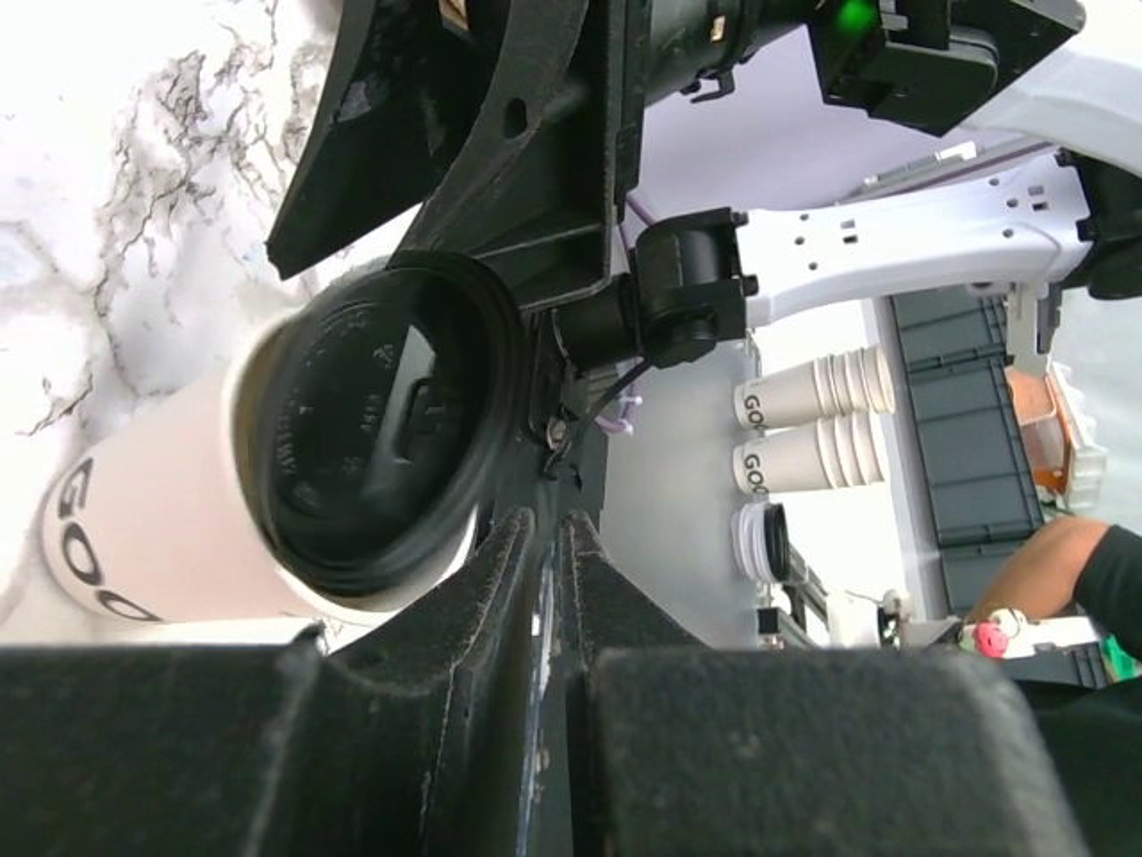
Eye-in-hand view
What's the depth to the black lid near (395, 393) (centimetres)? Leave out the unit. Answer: 18.8
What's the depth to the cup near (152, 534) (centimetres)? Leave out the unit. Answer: 17.5
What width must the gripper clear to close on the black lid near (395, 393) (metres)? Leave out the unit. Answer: 0.064
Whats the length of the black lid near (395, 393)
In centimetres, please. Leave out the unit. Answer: 9.2
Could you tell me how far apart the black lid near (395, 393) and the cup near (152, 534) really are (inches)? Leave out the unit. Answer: 2.8
